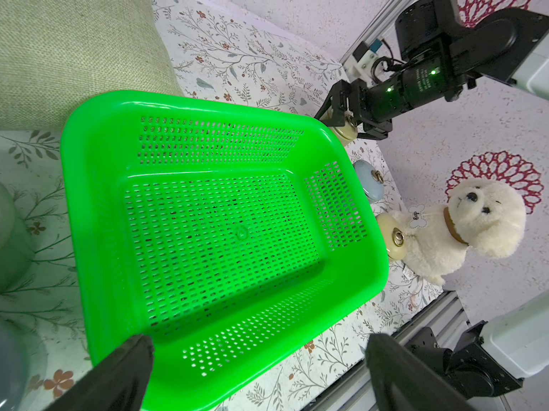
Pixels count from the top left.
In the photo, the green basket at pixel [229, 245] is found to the left of the gripper.
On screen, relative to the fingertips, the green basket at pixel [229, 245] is higher.
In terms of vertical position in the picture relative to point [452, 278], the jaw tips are further down.
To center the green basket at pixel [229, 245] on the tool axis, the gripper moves 5.4 cm to the left and 9.8 cm down.
